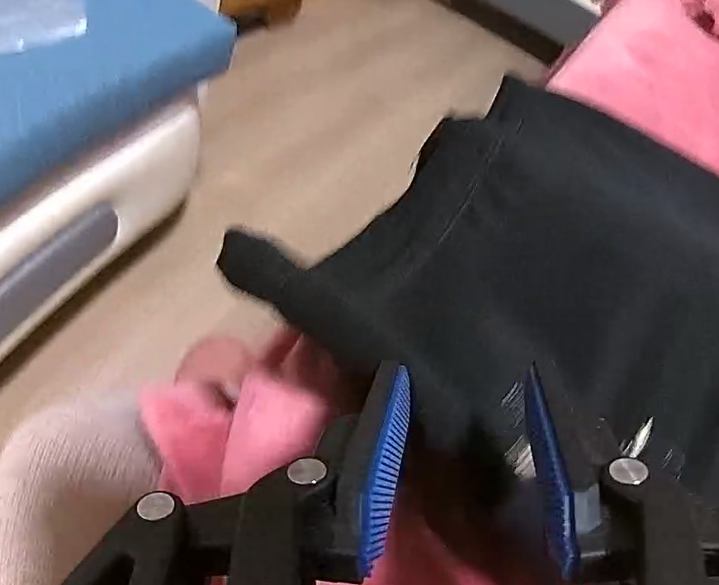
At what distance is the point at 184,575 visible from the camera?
64mm

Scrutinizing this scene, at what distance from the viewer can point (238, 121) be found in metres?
0.946

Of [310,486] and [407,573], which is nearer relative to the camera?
[310,486]

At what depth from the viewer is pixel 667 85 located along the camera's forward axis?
1.551 feet

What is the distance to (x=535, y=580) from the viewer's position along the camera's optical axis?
148mm

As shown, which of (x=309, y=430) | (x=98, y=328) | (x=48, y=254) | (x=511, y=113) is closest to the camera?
(x=309, y=430)

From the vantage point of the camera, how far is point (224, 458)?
0.519 feet

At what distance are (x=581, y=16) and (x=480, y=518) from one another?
5.161 feet

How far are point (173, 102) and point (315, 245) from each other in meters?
0.360

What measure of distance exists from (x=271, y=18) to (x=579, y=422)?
131.1cm

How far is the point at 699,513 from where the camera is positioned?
6.0cm

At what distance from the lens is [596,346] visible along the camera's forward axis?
20.0 cm

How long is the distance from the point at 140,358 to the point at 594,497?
65.9 cm

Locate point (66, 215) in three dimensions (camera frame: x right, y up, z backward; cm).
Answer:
(-31.5, 7.0, -47.1)

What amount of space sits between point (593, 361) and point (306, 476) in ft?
0.520

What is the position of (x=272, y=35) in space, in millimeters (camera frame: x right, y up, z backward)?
(-245, 634, -1161)

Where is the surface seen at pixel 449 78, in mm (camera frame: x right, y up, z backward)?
(225, 565, -1250)

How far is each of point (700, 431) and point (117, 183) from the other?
57.4 centimetres

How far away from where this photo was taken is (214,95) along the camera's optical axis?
0.973 meters

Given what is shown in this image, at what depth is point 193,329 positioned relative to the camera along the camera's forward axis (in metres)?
0.684

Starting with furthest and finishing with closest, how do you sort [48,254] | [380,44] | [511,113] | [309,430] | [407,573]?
[380,44], [48,254], [511,113], [309,430], [407,573]

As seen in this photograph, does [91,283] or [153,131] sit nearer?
[153,131]
